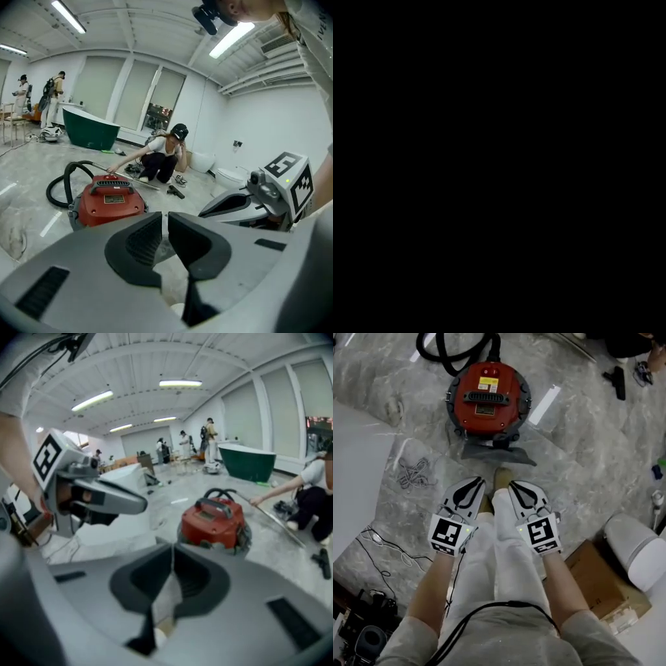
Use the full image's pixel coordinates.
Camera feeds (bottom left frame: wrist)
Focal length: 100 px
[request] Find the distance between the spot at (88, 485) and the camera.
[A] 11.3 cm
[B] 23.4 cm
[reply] [A]
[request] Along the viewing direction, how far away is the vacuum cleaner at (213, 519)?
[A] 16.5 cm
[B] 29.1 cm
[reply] [B]
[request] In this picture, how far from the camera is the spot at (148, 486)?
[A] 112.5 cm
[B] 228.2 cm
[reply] [B]
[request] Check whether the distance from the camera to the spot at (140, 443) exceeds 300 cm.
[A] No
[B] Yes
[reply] [B]
